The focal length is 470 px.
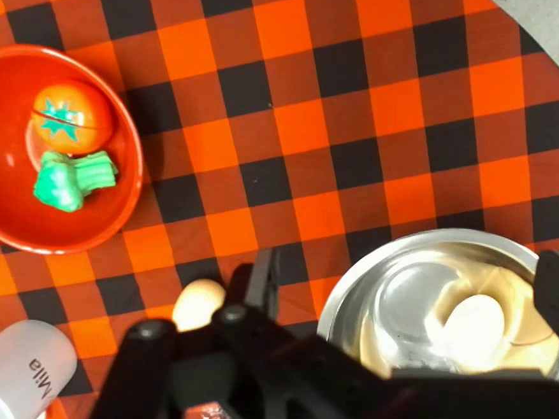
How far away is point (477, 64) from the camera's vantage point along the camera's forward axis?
367 millimetres

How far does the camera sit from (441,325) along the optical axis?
1.391ft

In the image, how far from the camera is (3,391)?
15.78 inches

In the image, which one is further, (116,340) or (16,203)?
(116,340)

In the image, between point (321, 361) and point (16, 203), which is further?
point (16, 203)

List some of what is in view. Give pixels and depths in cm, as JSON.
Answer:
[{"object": "egg", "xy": [474, 329], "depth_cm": 40.9}, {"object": "basin", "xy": [414, 301], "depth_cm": 42.3}]

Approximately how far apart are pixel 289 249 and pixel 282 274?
0.026 meters

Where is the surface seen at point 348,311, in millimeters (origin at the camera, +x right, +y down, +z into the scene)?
(57, 85, 384)

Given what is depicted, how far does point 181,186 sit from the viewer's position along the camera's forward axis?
16.82 inches

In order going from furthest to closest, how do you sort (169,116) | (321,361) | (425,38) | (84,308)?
1. (84,308)
2. (169,116)
3. (425,38)
4. (321,361)

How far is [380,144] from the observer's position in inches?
15.52

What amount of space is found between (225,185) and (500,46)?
0.256 metres

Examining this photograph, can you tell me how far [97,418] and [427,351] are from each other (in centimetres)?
40.1

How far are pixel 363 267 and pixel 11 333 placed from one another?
13.49 inches

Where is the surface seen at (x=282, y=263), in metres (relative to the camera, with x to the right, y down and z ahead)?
(0.003, 0.051, 0.435)

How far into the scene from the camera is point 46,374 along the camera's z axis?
445mm

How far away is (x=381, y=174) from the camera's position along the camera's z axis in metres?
0.401

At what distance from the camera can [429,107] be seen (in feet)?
1.250
